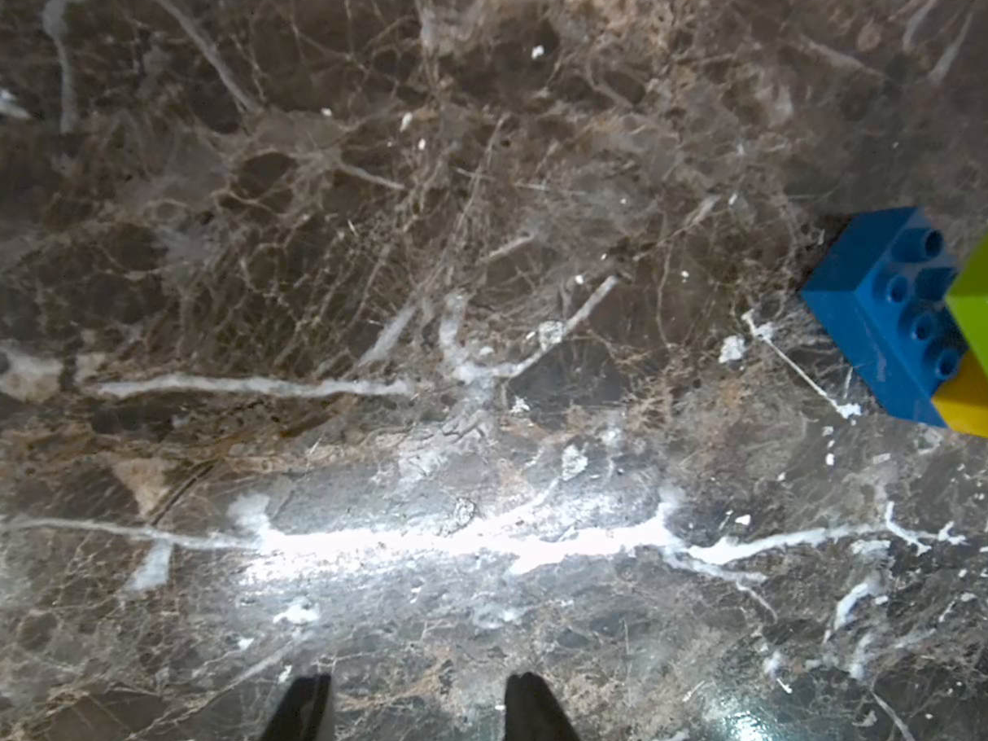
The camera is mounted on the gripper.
(1) Shift the hand to face the yellow brick near (x=968, y=403): how much over and up or down? [mm] Answer in a sentence.
Solution: For a straight-on approach to the yellow brick near (x=968, y=403), shift the end effector 161 mm right and 14 mm up.
(2) how much do i slide the jaws over and up or down so they're lined up on the blue brick near (x=876, y=287)
[mm] Answer in a sentence.
Solution: Aligning the claw with the blue brick near (x=876, y=287) in the end effector's frame takes 135 mm right and 41 mm up.
